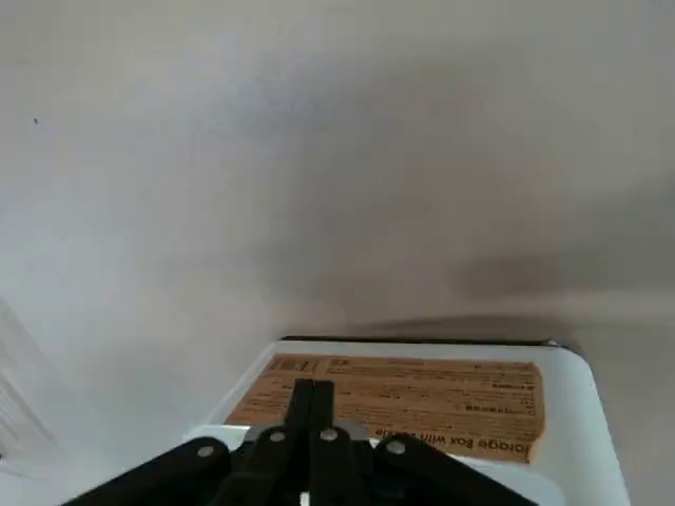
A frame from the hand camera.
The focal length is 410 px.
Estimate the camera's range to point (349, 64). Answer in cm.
19 centimetres
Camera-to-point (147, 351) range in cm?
36 centimetres
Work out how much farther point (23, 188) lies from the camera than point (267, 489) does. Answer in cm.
23 centimetres
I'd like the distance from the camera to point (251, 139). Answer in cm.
22 centimetres
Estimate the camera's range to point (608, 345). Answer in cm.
21 centimetres
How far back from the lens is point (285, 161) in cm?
22 centimetres
